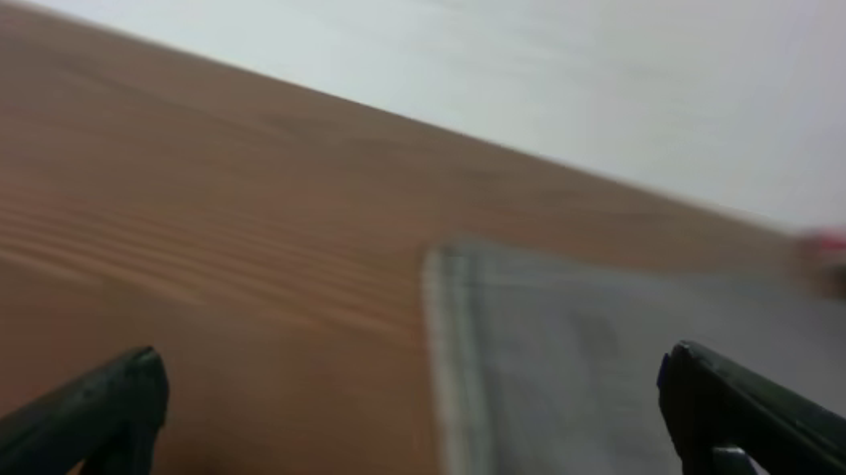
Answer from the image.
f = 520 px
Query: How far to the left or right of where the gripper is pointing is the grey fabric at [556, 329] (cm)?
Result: Right 10.8 centimeters.
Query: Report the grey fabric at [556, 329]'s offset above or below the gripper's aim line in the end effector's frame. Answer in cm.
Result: Down 20.1 centimeters.
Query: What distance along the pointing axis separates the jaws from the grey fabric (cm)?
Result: Roughly 23.9 centimeters.
